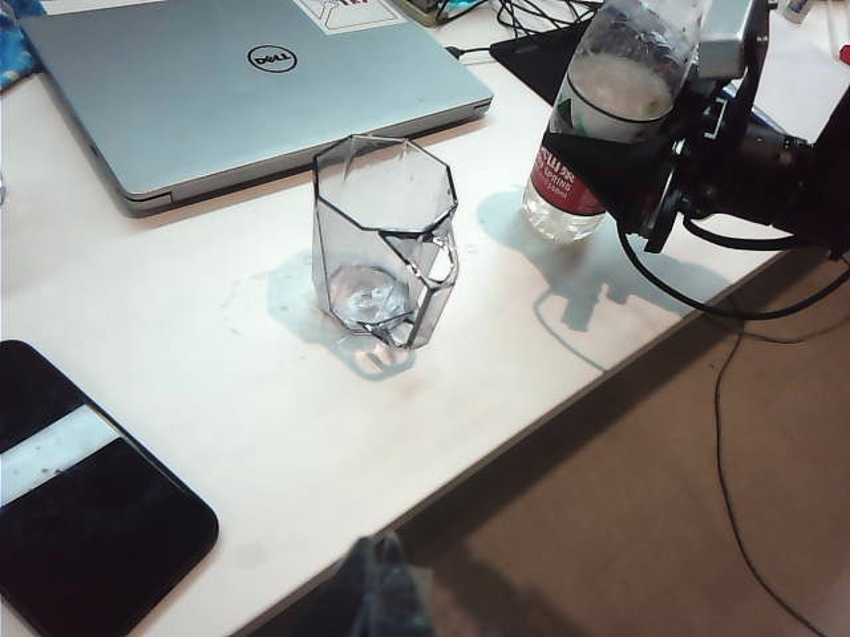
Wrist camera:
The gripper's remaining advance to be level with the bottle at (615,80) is 323 mm.
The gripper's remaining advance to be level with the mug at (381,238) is 220 mm.
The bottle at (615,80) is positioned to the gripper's right.
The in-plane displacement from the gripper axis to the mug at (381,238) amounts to 20 mm to the left and 31 mm down.
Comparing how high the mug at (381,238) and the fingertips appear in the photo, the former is higher.
